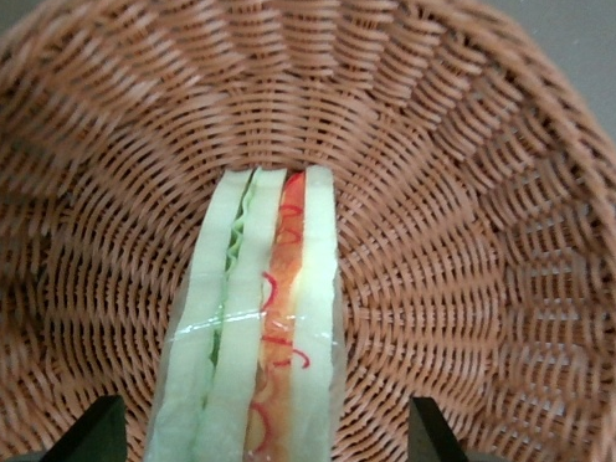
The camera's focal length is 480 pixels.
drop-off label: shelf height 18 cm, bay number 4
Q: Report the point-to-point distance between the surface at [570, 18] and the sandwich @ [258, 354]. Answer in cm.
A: 22.2 cm
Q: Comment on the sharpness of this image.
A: The image is slightly soft and grainy, but the main objects are still easy to make out.
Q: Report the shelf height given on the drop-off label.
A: 18 cm
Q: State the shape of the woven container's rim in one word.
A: Round
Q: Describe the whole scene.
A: A toy-like or packaged sandwich in clear wrapping lies inside a round brown woven basket, seen from above. The sandwich has pale bread with green and orange-red layers of filling. Dark gripper fingertips show at the bottom edge, and a plain grey surface is visible in the upper corners.
